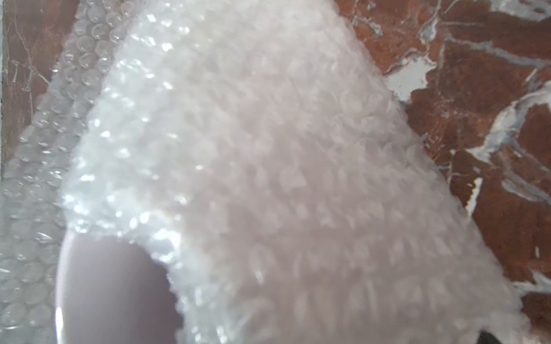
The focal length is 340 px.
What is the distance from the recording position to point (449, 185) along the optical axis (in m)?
0.116

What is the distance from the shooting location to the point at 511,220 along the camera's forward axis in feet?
0.336

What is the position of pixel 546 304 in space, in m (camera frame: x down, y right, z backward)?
(0.040, 0.087, -0.097)

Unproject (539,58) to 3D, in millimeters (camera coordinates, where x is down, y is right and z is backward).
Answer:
(-34, 84, -93)

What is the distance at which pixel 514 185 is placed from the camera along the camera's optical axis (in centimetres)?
10.1

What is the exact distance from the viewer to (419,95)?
12.2cm

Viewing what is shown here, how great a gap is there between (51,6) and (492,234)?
432 mm

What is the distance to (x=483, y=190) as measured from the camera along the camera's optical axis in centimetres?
10.8

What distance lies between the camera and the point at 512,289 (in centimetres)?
10.3

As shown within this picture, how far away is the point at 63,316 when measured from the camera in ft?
0.389

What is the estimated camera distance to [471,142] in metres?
0.110

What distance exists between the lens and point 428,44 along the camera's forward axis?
0.118 meters

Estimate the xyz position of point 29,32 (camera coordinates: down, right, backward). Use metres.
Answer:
(-0.143, -0.257, -0.426)
